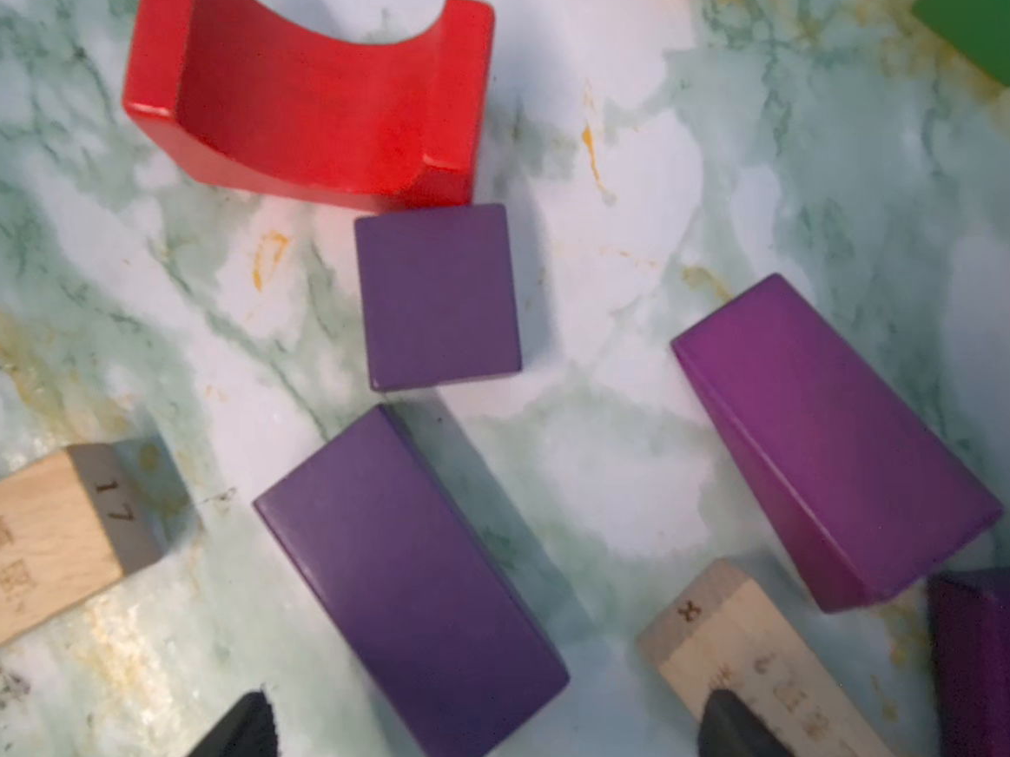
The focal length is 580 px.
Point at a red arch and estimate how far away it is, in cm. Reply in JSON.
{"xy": [299, 89], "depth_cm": 11.1}
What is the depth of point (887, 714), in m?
0.130
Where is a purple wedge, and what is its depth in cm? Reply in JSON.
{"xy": [832, 441], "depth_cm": 11.6}
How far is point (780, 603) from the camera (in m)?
0.129
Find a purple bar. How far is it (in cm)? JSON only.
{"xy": [409, 590], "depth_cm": 10.9}
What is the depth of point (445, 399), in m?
0.126
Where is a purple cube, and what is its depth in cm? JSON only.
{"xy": [437, 295], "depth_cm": 11.0}
